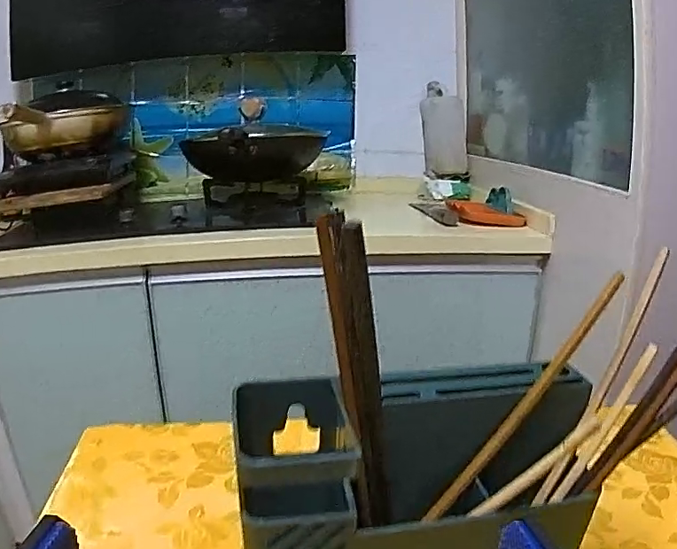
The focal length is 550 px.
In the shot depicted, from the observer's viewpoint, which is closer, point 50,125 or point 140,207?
point 50,125

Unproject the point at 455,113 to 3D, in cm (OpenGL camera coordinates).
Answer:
(31.0, 43.0, -138.2)

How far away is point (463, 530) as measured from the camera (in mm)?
261

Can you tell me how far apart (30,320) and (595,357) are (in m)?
1.023

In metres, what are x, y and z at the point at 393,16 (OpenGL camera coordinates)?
(0.164, 0.721, -1.395)

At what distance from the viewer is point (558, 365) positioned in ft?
0.940

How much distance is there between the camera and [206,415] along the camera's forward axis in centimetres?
102.0

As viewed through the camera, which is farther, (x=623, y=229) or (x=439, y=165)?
(x=439, y=165)

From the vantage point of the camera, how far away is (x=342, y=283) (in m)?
0.259

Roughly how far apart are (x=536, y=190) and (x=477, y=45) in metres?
0.518

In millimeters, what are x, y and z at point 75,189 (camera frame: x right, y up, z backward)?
(-508, 186, -985)

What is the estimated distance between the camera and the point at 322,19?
4.124ft

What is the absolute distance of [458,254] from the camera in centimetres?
100.7

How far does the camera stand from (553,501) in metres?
0.271

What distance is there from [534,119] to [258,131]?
1.876 feet

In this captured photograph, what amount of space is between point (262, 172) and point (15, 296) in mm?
552

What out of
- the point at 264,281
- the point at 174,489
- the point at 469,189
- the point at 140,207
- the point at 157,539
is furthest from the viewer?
the point at 469,189

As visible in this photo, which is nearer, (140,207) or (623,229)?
(623,229)

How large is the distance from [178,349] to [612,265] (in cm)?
77.5

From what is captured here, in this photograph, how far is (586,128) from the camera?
0.890 meters

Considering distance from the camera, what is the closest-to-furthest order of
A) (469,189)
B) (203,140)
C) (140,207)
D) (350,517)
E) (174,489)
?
(350,517)
(174,489)
(203,140)
(140,207)
(469,189)

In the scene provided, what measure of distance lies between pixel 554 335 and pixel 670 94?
1.690 ft

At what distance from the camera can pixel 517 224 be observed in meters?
1.071
